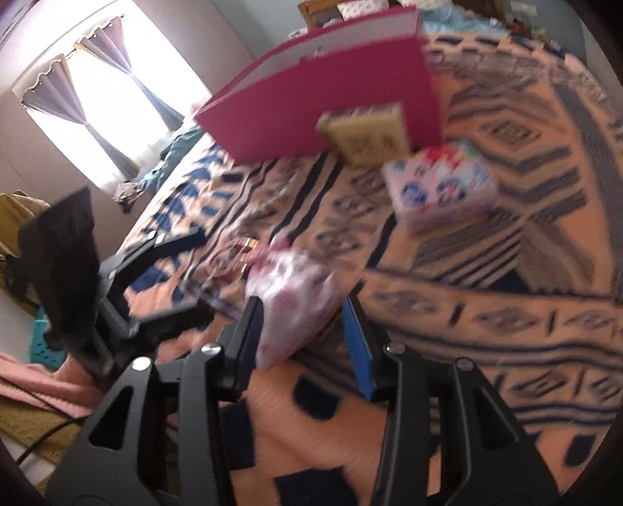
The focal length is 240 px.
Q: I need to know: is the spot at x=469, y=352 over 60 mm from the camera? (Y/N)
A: Y
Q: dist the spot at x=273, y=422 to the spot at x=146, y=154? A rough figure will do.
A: 2719 mm
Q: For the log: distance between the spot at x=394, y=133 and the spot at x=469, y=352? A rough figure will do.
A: 161 mm
